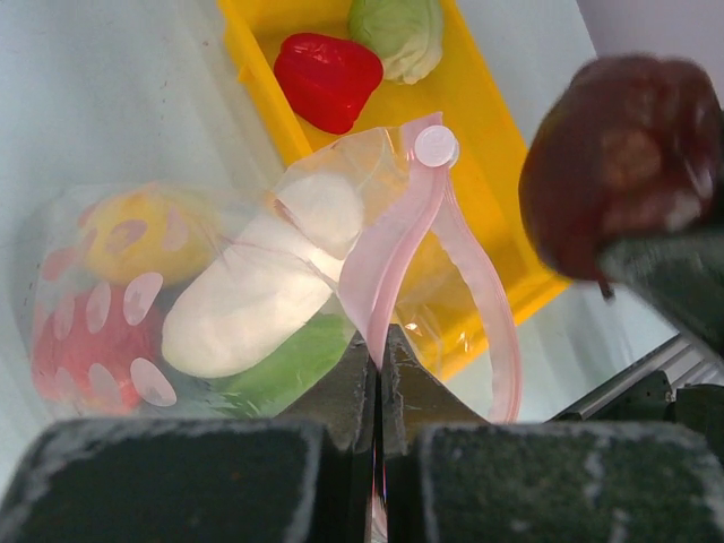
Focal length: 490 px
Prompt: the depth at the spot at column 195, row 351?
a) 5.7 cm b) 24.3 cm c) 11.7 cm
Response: b

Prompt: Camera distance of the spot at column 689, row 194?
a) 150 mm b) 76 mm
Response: a

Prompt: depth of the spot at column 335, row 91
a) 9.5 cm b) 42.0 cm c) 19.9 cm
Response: b

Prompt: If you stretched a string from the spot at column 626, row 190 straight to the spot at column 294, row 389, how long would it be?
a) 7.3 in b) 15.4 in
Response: a

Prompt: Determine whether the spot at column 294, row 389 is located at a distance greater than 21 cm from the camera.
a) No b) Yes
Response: b

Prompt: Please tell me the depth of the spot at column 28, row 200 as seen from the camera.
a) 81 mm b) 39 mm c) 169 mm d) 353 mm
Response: d

